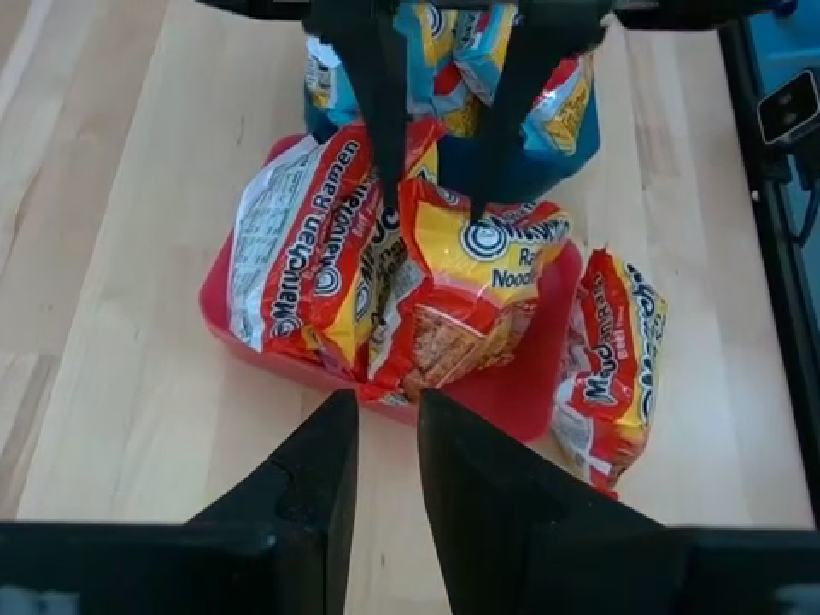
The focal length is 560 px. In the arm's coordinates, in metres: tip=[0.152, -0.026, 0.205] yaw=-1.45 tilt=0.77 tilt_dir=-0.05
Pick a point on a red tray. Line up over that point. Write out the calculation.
Red tray: at (229, 316)
Going straight down, the gripper lands at: (289, 502)
Gap right in the image ≈ -0.037 m
Gap up in the image ≈ 0.078 m
Image right, in the arm's axes = (cos(yaw), sin(yaw)) = (cos(-1.45), sin(-1.45)) = (0.121, -0.993)
Image up, in the arm's axes = (-sin(yaw), cos(yaw)) = (0.993, 0.121)
Move = gap right × image right + gap up × image up = -0.037 × (0.121, -0.993) + 0.078 × (0.993, 0.121) = (0.073, 0.046) m
Goal = tip + move = (0.152, -0.026) + (0.073, 0.046) = (0.225, 0.020) m
Length of the move = √(0.073² + 0.046²) = 0.086 m
Already lined up (within 0.02 m)? 0.086 ≥ 0.02, so no
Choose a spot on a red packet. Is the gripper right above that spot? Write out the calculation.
Red packet: at (467, 292)
Going straight down, the gripper lands at: (289, 502)
Gap right in the image ≈ 0.066 m
Gap up in the image ≈ 0.078 m
Image right, in the arm's axes = (cos(yaw), sin(yaw)) = (cos(-1.45), sin(-1.45)) = (0.121, -0.993)
Image up, in the arm's axes = (-sin(yaw), cos(yaw)) = (0.993, 0.121)
Move = gap right × image right + gap up × image up = 0.066 × (0.121, -0.993) + 0.078 × (0.993, 0.121) = (0.085, -0.056) m
Goal = tip + move = (0.152, -0.026) + (0.085, -0.056) = (0.237, -0.082) m
Length of the move = √(0.085² + (-0.056)²) = 0.102 m
Lined up (within 0.02 m)? 0.102 ≥ 0.02, so no
